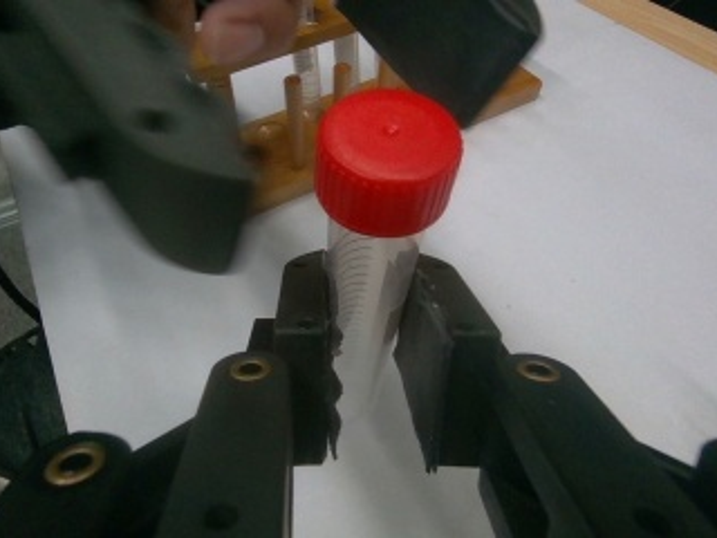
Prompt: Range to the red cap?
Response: ~0.055 m.

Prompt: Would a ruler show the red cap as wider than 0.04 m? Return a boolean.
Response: False

